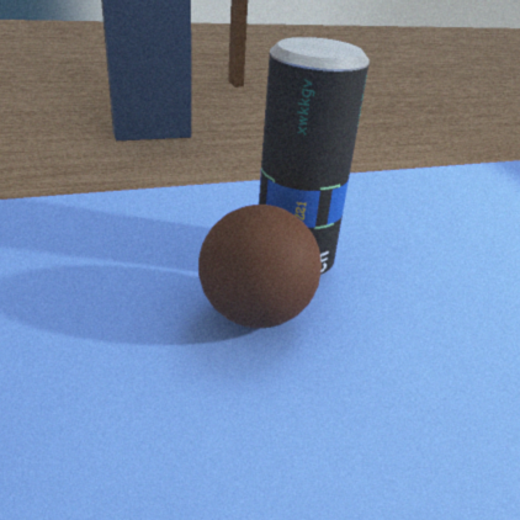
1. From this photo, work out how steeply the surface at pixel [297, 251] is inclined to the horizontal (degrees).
49
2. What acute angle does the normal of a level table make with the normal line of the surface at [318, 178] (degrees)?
90
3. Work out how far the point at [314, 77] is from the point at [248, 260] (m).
0.097
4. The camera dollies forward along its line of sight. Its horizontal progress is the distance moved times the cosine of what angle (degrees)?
33
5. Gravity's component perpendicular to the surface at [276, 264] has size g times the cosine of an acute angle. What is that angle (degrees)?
54
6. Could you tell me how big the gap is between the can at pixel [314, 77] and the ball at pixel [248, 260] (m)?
0.005
